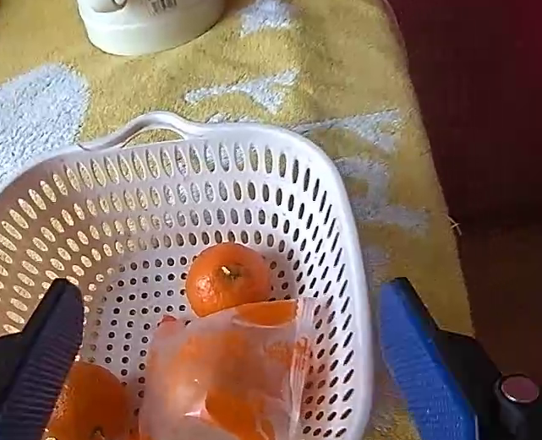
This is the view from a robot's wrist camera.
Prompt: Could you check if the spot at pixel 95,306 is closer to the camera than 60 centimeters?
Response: Yes.

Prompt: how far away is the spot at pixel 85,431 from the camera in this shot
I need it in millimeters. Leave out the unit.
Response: 195

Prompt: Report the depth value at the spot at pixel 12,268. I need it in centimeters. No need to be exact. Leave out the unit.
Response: 22

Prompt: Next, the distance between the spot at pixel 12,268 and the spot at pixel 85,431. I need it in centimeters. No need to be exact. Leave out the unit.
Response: 8

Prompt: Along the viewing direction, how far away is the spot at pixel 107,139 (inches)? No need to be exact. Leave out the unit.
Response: 9

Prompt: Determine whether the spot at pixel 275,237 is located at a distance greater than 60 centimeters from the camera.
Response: No.

